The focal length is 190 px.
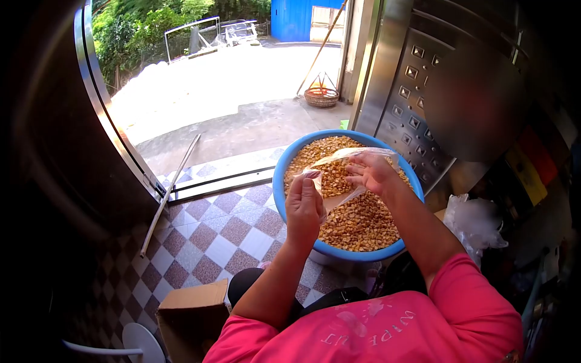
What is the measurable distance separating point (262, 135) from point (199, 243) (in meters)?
1.23

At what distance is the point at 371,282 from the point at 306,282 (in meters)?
0.32

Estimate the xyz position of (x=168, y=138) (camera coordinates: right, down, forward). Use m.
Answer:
(-1.518, -0.546, 1.688)

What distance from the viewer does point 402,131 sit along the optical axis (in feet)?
2.38

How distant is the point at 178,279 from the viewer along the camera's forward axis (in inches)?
27.89

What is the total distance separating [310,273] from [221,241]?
476 millimetres

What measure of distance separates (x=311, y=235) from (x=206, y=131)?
1898 mm

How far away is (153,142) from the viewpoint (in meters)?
1.70

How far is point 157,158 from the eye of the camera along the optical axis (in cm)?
153.1

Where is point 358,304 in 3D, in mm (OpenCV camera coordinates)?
(104, 211, 273)

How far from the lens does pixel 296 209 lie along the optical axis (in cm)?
30.0

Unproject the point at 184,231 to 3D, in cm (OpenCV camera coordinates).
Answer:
(-66.0, 25.7, 88.3)

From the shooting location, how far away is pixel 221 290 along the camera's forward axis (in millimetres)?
533

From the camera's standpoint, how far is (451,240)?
0.809 feet

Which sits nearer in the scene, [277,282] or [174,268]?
[277,282]

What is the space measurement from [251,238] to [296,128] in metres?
1.25

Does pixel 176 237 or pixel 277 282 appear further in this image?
pixel 176 237

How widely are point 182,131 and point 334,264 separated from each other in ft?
6.92

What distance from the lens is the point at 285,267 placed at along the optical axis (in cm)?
29.4

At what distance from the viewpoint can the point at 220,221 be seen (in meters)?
0.95

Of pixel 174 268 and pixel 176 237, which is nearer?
pixel 174 268
